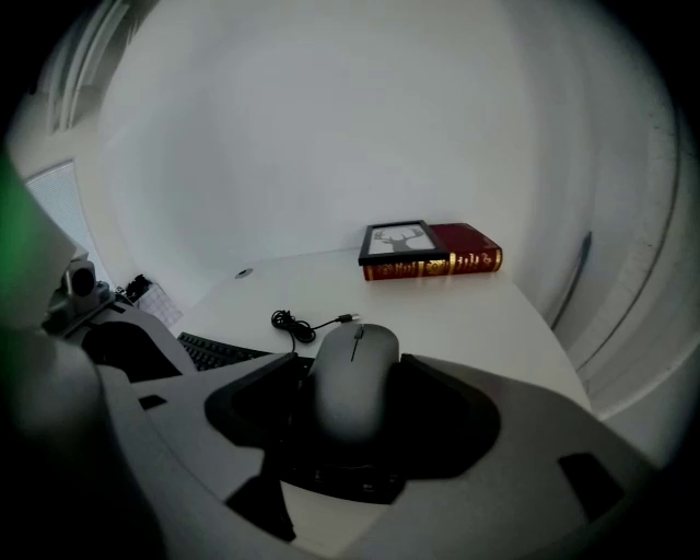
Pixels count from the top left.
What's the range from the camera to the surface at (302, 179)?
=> approximately 39.6 cm
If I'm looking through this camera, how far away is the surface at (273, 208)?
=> approximately 45.2 cm
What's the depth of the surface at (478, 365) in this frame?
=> approximately 14.5 cm
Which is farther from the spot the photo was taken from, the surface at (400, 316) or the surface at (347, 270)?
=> the surface at (347, 270)
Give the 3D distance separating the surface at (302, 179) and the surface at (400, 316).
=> approximately 41.1 cm
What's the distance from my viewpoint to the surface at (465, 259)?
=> approximately 26.2 cm
